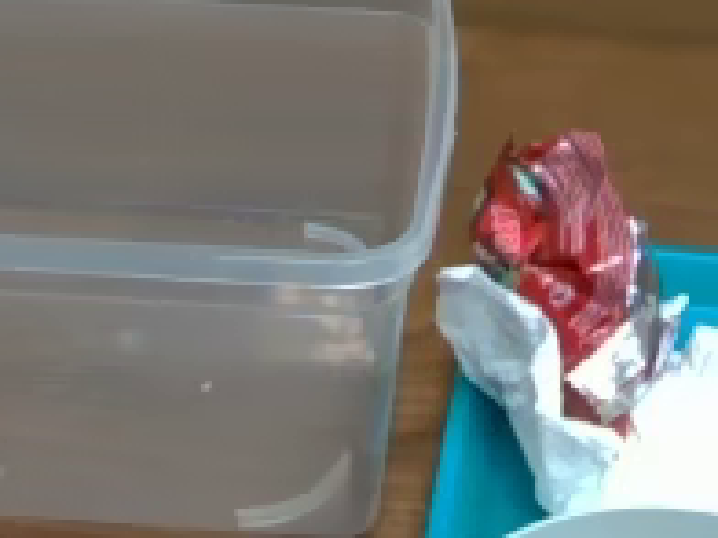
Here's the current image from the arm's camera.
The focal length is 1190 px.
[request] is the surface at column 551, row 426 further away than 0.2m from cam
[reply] Yes.
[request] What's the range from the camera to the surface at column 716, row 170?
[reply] 49.0cm.
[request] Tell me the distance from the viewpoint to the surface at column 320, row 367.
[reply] 27.7cm.
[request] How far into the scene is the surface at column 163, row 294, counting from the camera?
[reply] 26.4cm.
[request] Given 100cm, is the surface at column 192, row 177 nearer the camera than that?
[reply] Yes.
